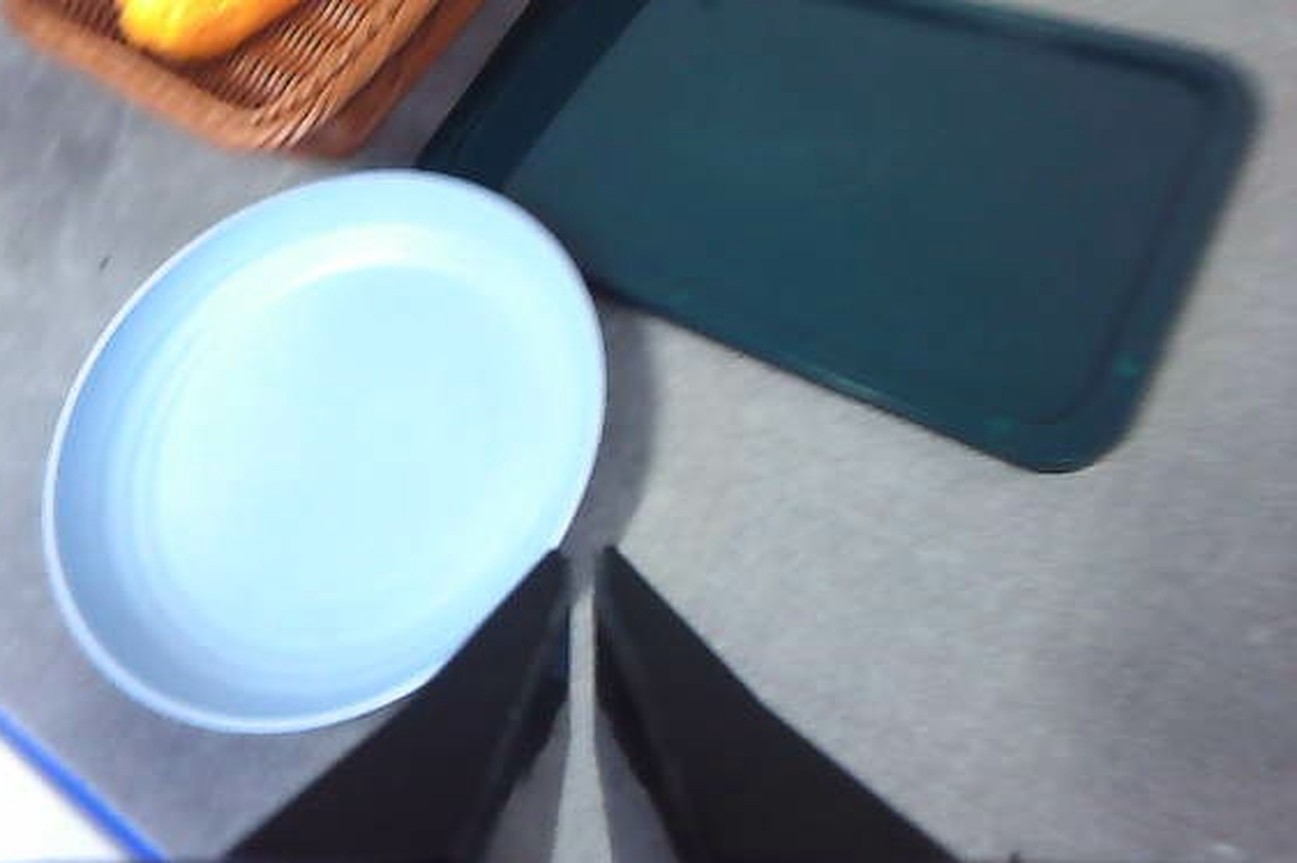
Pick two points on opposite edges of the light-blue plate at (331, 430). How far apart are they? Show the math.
Real size: about 19.4 cm
Edges: (106, 674), (532, 219)
Size in the image = sqrt((532 - 106)^2 + (674 - 219)^2) = 623 px
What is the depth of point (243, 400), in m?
0.389
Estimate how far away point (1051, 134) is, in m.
0.357
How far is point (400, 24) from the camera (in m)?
0.375
